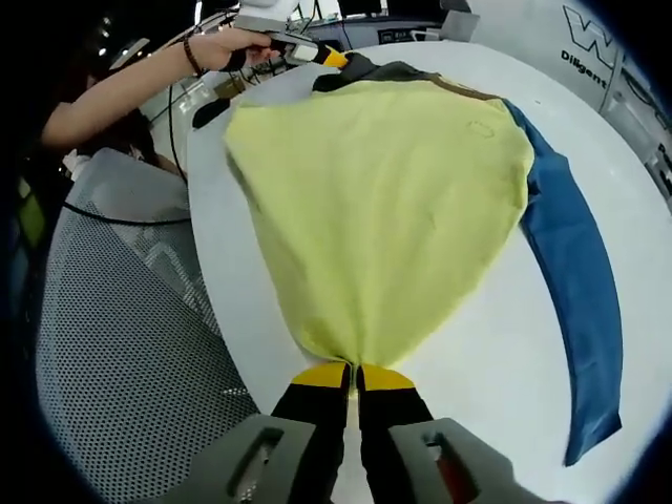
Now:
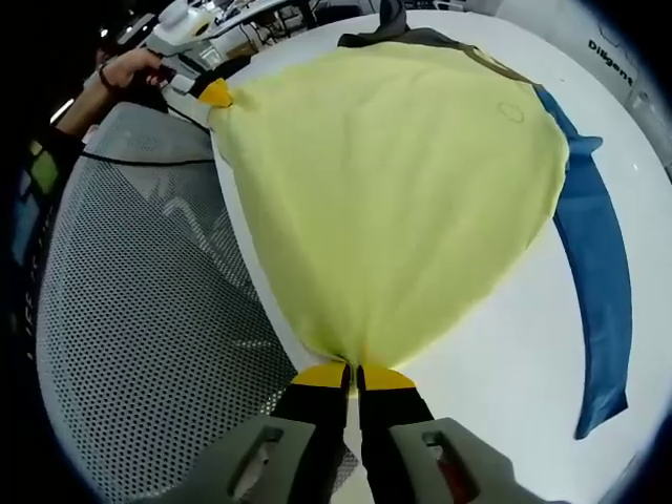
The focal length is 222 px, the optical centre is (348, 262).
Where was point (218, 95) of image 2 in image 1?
moved
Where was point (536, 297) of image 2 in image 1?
[512, 355]
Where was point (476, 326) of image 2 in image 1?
[447, 393]
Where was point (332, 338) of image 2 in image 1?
moved
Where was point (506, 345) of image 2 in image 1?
[480, 406]
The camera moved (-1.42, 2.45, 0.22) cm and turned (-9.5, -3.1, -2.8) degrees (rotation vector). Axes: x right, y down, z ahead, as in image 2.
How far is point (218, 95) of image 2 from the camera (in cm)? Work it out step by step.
In image 1: it moved, so can't triangulate
Depth by eye ≈ 18.3 cm
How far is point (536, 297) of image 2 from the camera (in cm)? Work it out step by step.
In image 1: (512, 355)
Lens distortion: too large to triangulate
Depth by eye ≈ 10.6 cm
